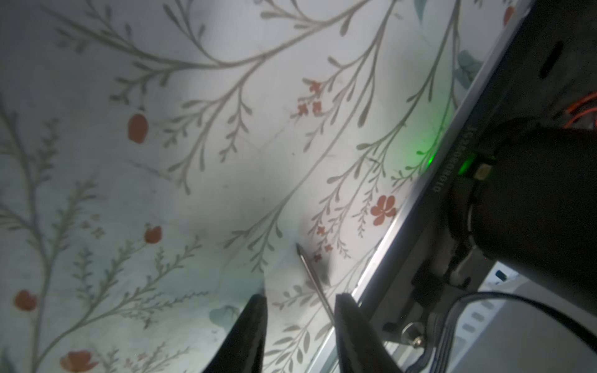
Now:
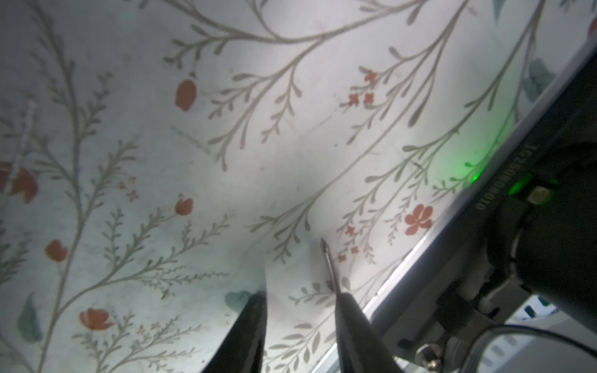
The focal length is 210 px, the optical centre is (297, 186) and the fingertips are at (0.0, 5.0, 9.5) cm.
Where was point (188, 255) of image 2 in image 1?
[165, 281]
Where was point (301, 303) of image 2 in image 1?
[285, 307]
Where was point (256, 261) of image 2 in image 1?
[235, 275]
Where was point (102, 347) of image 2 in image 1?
out of view
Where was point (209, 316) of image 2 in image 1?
[196, 337]
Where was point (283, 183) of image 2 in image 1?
[248, 197]
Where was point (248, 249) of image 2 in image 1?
[224, 265]
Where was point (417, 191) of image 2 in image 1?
[377, 184]
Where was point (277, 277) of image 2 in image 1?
[257, 286]
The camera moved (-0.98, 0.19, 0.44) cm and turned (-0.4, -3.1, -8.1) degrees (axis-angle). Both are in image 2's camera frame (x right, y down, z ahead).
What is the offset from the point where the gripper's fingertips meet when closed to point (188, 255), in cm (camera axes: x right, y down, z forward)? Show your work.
In image 1: (165, 281)
Lens distortion: small
With the camera's turn undone = (165, 281) rotated by (0.4, 3.1, 8.1) degrees = (169, 258)
Shift in x = 169 - 188 = -19 px
Pixels from centre = 169 - 297 = -128 px
Depth = (focal length · move right - pixels from centre · move ahead) / shift = (210 · (-0.98) - (-128) · 0.44) / (-19) = (-205.8 - (-56.32)) / (-19) = -149.48 / (-19) = 7.9 cm
Right of the camera ≈ -4.1 cm
Down from the camera ≈ 2.4 cm
From the fingertips = (right, down, depth) - fingertips = (-4.1, 2.4, 7.9) - (0.0, 5.0, 9.5) = (-4.1, -2.6, -1.6) cm
Would closing now pinch that exact spot? no
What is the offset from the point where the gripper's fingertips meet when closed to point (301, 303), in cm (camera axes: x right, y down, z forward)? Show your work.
In image 1: (285, 307)
Lens distortion: small
With the camera's turn undone = (285, 307) rotated by (0.4, 3.1, 8.1) degrees = (280, 303)
Shift in x = 280 - 301 = -21 px
Pixels from centre = 280 - 297 = -17 px
Depth = (focal length · move right - pixels from centre · move ahead) / shift = (210 · (-0.98) - (-17) · 0.44) / (-21) = (-205.8 - (-7.48)) / (-21) = -198.32 / (-21) = 9.4 cm
Right of the camera ≈ 0.1 cm
Down from the camera ≈ 5.0 cm
From the fingertips = (right, down, depth) - fingertips = (0.1, 5.0, 9.4) - (0.0, 5.0, 9.5) = (0.1, 0.0, -0.1) cm
Would closing now pinch that exact spot? yes
